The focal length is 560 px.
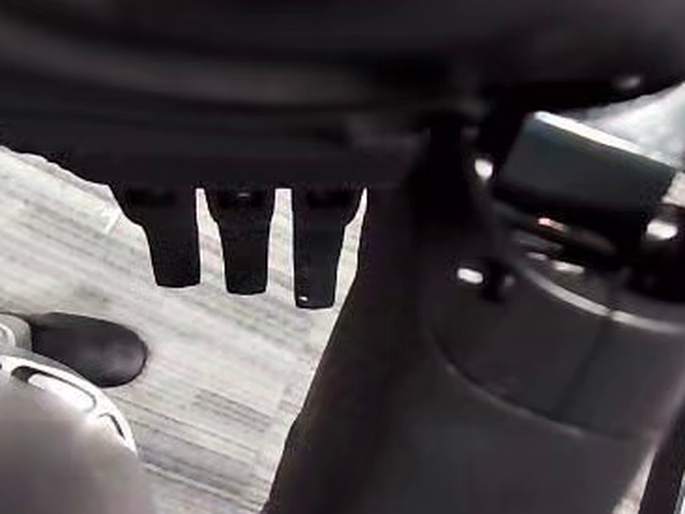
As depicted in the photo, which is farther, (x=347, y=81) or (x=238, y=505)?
(x=238, y=505)

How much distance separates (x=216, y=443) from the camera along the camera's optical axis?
621 mm

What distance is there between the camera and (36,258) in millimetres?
562

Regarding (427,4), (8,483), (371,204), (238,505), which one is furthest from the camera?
(238,505)

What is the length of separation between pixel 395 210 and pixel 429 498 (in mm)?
31

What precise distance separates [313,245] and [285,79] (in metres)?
0.098

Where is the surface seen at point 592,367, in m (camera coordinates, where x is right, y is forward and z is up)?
(0.021, 0.048, -0.009)

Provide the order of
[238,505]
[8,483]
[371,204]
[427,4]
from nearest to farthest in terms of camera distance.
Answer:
1. [427,4]
2. [371,204]
3. [8,483]
4. [238,505]

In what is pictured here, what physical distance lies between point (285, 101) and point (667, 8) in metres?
0.032

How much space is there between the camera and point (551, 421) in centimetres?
5.1

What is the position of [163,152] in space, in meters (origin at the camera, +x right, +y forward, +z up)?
(-0.020, 0.063, 0.012)

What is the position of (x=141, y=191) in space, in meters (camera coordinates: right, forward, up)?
(-0.043, 0.118, 0.014)

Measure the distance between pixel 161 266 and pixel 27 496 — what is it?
0.211 ft

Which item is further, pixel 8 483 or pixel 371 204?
pixel 8 483

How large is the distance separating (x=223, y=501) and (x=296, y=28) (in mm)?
656

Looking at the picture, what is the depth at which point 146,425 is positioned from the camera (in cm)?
59.0

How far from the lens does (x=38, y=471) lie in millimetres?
115

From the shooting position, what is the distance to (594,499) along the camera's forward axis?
55mm

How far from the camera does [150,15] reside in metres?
0.047

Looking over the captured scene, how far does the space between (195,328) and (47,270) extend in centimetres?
16.4

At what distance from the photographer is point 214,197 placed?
133 millimetres

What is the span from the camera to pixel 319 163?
62mm
